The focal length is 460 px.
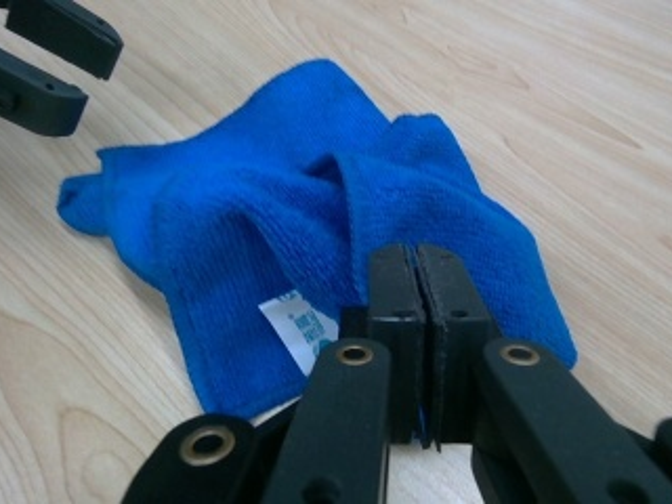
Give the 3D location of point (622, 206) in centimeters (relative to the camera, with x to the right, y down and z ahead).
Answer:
(14.0, -2.2, 21.2)

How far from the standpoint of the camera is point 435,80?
0.270 metres

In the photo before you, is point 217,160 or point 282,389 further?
point 217,160

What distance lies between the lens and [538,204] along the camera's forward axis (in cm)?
21.4

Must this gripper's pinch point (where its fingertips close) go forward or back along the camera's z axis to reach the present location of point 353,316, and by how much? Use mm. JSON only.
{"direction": "back", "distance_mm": 21}

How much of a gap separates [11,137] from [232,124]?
0.115m

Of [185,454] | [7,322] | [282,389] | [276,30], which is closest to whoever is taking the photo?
[185,454]

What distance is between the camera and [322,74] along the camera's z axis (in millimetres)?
222

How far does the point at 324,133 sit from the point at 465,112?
0.092 meters

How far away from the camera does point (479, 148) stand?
0.236 metres

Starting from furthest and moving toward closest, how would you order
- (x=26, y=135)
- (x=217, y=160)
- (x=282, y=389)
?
(x=26, y=135), (x=217, y=160), (x=282, y=389)

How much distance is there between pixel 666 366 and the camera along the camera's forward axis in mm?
166

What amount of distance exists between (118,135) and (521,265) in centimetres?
21.0

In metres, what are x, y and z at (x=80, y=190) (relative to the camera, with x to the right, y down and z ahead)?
(-0.110, -0.027, 0.207)

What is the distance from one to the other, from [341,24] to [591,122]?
0.568 feet

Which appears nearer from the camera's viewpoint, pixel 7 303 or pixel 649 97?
pixel 7 303

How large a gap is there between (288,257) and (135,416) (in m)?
0.077

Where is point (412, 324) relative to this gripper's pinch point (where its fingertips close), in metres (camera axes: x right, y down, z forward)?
(-0.004, 0.006, -0.034)

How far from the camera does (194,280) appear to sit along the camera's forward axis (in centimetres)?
16.2

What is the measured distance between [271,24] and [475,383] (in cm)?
29.9

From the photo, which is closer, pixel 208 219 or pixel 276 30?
pixel 208 219

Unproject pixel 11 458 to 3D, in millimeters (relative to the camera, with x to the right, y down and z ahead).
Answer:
(-104, 67, 155)

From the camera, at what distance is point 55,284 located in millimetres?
193

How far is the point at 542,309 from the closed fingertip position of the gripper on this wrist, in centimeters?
6.5

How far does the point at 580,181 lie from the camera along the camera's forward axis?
0.727 ft

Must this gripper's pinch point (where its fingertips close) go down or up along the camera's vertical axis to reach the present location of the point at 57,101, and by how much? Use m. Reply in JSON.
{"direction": "up", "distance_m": 0.061}

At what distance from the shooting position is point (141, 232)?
0.591 ft
